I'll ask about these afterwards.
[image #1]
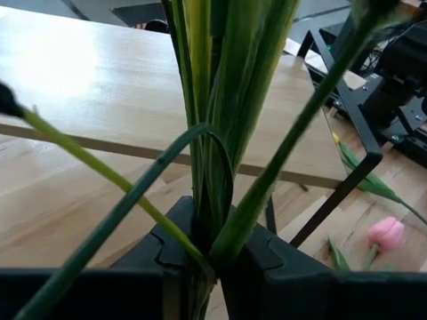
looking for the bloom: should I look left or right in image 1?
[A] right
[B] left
[A] right
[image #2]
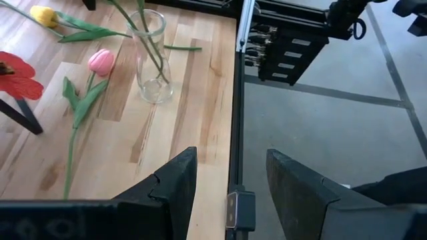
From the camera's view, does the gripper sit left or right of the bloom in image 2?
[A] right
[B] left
[A] right
